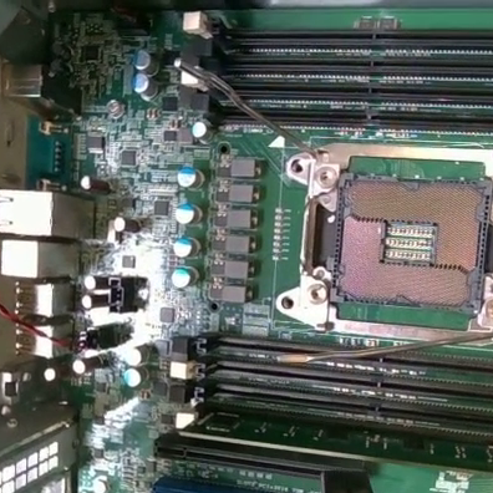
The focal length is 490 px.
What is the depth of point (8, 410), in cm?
21.2
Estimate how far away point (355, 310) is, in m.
0.204
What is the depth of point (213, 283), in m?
0.214
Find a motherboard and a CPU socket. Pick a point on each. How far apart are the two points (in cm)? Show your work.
Motherboard: at (474, 187), depth ~ 19.1 cm
CPU socket: at (386, 239), depth ~ 19.9 cm
Difference in the image plane ~ 3.9 cm
Depth difference = 19.9 - 19.1 = 0.8 cm
Distance = sqrt(difference in the image plane**2 + depth difference**2) = sqrt(3.9**2 + 0.8**2) = 4.0 cm
